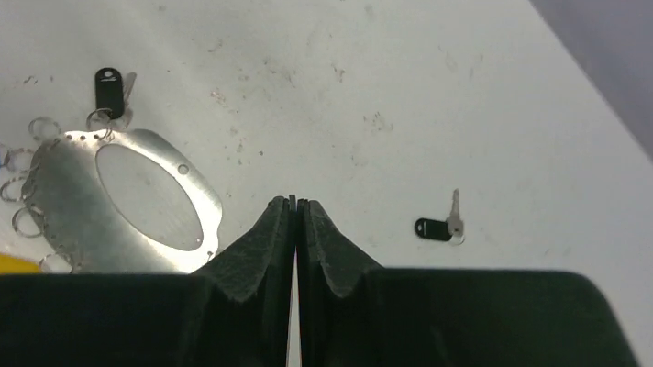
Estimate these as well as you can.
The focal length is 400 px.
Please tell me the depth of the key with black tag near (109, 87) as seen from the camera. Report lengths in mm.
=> 340 millimeters
